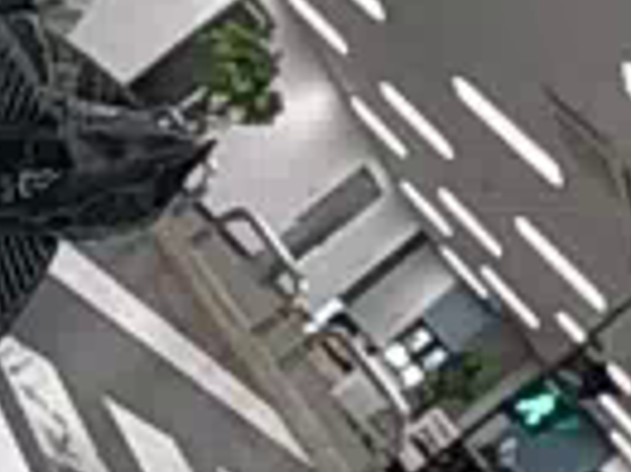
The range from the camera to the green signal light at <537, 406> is 8.436m.
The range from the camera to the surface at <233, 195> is 8.511m.
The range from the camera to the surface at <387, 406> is 8.283m.
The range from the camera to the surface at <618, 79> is 5.213m.
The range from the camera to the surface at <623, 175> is 6.149m.
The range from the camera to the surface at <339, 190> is 8.662m.
